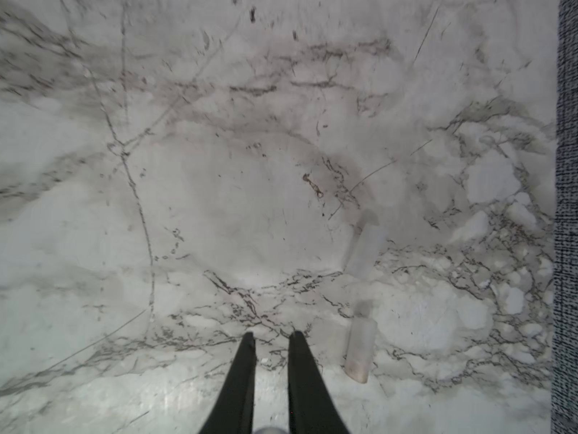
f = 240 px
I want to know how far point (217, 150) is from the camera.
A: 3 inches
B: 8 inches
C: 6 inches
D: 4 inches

C: 6 inches

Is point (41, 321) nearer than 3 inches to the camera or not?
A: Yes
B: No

B: No

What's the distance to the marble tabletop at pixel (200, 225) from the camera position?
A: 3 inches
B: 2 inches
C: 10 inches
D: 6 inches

D: 6 inches

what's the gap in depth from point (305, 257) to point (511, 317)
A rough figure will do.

2 inches.

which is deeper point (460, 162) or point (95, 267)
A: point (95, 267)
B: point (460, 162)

B: point (460, 162)

